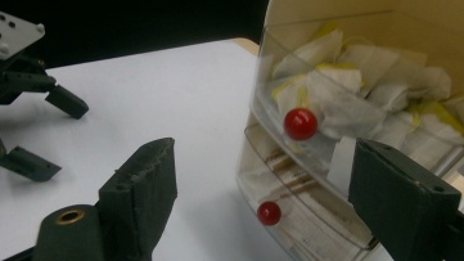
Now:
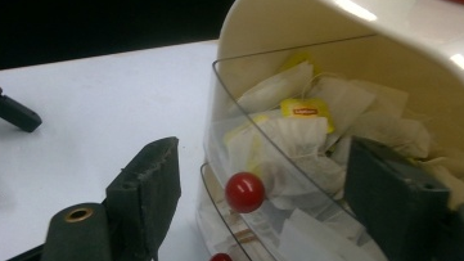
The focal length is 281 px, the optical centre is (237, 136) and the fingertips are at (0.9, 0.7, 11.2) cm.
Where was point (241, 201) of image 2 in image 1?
[299, 130]
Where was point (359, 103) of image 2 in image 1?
[385, 61]
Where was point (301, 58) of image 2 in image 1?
[331, 28]
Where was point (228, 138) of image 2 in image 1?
[275, 92]
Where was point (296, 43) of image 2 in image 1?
[326, 14]
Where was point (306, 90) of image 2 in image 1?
[336, 56]
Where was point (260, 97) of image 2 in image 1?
[298, 60]
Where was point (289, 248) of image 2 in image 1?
[338, 172]
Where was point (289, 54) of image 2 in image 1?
[320, 25]
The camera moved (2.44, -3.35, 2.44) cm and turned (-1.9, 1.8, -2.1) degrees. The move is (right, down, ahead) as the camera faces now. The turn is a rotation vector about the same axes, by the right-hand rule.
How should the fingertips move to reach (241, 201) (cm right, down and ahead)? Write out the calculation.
Same point in image 1: (299, 130)
Lens distortion: small
With the camera's turn undone = (299, 130) rotated by (1.9, -1.8, 2.1) degrees = (290, 123)
Parallax in y = 123 - 201 = -78 px
Pixels from centre = 123 - 136 = -13 px
Depth = (focal length · move down - pixels from centre · move ahead) / parallax = (281 · (-3.35) - (-13) · 2.44) / (-78) = (-941.35 - (-31.72)) / (-78) = -909.63 / (-78) = 11.7 cm
Right of the camera = (x - centre x) · depth / focal length = (241 - 237) · 11.7 / 281 = 0.2 cm
Down from the camera = (y - centre y) · depth / focal length = (201 - 136) · 11.7 / 281 = 2.7 cm
From the fingertips = (right, down, depth) - fingertips = (0.2, 2.7, 11.7) - (0.9, 0.7, 11.2) = (-0.7, 2.0, 0.5) cm
Between the fingers? no
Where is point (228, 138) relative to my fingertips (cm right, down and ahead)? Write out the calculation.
Same point in image 1: (275, 92)
Lens distortion: small
With the camera's turn undone = (275, 92) rotated by (1.9, -1.8, 2.1) degrees = (268, 84)
Parallax in y = 84 - 138 = -54 px
Pixels from centre = 84 - 136 = -52 px
Depth = (focal length · move down - pixels from centre · move ahead) / parallax = (281 · (-3.35) - (-52) · 2.44) / (-54) = (-941.35 - (-126.88)) / (-54) = -814.47 / (-54) = 15.1 cm
Right of the camera = (x - centre x) · depth / focal length = (228 - 237) · 15.1 / 281 = -0.5 cm
Down from the camera = (y - centre y) · depth / focal length = (138 - 136) · 15.1 / 281 = 0.1 cm
From the fingertips = (right, down, depth) - fingertips = (-0.5, 0.1, 15.1) - (0.9, 0.7, 11.2) = (-1.4, -0.6, 3.9) cm
Between the fingers? no
